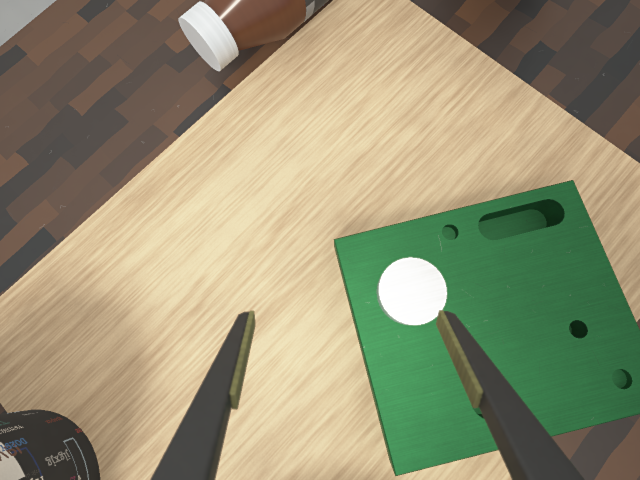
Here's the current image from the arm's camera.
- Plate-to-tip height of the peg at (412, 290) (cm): 1.0
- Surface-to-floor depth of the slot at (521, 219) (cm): 1.5
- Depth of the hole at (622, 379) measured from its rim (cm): 0.3
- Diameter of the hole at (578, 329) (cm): 0.8
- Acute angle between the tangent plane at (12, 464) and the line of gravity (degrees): 3
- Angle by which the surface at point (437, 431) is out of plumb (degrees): 90
